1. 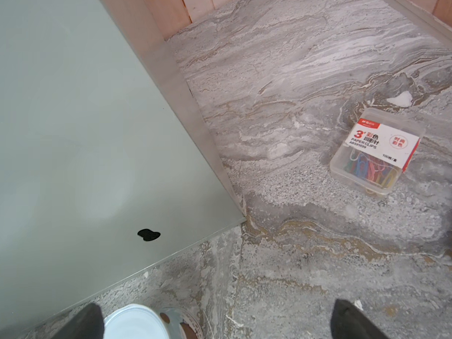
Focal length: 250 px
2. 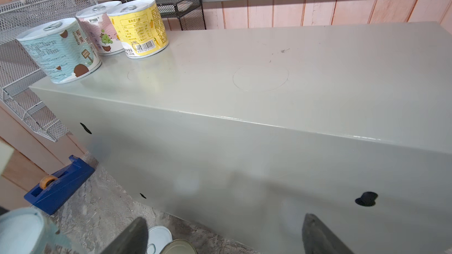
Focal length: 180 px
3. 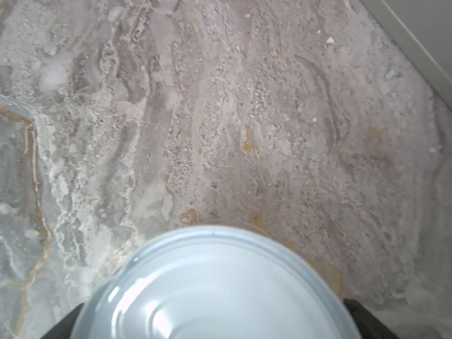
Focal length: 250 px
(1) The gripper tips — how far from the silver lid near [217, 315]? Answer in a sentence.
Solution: The silver lid near [217, 315] lies roughly 0.035 m from the fingertips.
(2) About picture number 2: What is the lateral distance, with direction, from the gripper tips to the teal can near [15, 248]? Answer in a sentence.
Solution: The lateral shift required before the jaws line up with the teal can near [15, 248] is 0.149 m left.
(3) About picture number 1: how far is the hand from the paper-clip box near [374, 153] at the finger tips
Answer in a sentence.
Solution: From the end effector fingertips to the paper-clip box near [374, 153] it is 0.193 m.
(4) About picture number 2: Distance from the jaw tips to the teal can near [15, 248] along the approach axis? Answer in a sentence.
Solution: Only counting the approach direction, the teal can near [15, 248] is forward of the fingertip plane by 0.021 m.
